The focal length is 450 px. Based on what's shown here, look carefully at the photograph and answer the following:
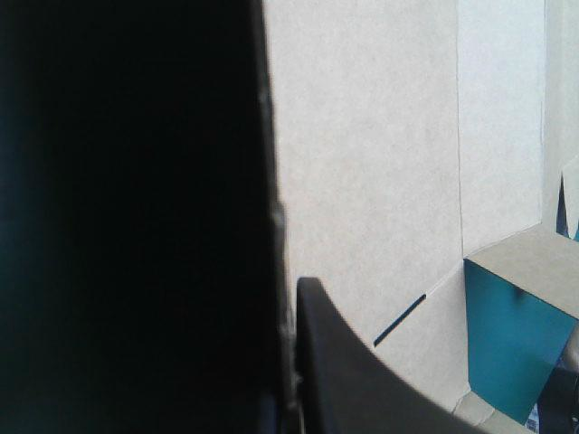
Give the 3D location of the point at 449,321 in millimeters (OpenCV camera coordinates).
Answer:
(120, 94, 332)

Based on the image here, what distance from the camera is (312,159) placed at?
20.0 cm

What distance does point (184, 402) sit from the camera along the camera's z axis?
6.7 centimetres

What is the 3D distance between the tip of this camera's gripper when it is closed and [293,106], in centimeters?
9.6

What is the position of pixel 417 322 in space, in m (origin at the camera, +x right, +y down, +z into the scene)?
(0.087, 0.084, 0.297)

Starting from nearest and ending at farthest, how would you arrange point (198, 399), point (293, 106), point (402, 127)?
point (198, 399), point (293, 106), point (402, 127)

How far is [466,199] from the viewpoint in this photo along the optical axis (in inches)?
12.84

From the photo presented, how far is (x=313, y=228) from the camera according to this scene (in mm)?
204

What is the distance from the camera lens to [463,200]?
0.32 metres

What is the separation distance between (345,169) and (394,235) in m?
0.07

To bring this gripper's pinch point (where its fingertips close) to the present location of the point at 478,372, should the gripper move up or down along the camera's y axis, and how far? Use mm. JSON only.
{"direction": "down", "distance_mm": 109}

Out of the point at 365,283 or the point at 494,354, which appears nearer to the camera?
the point at 365,283

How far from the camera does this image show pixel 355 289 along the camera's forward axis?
0.24 meters

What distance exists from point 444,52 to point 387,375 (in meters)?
0.26

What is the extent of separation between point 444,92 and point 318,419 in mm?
274

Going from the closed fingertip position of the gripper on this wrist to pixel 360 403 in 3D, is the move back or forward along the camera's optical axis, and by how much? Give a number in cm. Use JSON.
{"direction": "back", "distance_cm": 5.5}

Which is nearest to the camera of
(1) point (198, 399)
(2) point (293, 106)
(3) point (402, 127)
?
(1) point (198, 399)

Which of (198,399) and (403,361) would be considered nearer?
(198,399)

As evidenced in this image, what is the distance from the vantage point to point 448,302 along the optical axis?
329mm

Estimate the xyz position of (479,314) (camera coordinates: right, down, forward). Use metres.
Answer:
(0.145, 0.090, 0.338)

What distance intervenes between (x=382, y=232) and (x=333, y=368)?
18.3cm

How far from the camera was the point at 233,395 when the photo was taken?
68 millimetres

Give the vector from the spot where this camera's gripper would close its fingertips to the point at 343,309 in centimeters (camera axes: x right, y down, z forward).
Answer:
(2.8, 2.7, 10.9)

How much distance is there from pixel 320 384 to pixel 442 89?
264 millimetres

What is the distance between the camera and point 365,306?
0.24 m

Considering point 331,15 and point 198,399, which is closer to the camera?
point 198,399
